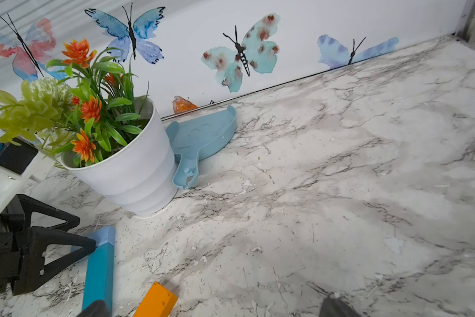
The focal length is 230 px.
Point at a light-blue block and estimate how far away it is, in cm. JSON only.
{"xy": [98, 289], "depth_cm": 26.6}
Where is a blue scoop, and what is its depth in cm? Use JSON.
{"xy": [198, 137], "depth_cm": 40.9}
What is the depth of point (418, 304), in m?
0.179
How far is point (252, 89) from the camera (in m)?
0.483
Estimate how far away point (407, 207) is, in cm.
22.7
